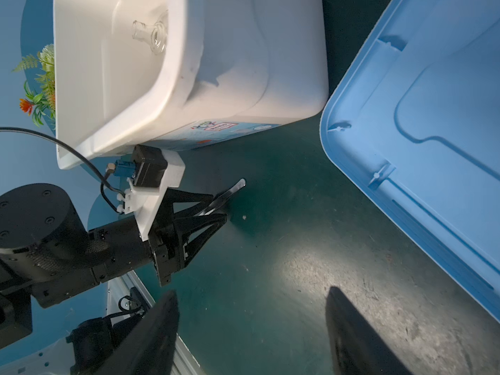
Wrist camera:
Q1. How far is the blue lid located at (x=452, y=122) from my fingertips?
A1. roughly 17.3 cm

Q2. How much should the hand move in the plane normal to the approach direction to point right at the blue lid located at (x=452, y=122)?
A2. 14.1 cm right, 4.0 cm up

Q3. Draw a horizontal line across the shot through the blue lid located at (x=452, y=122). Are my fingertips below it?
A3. yes

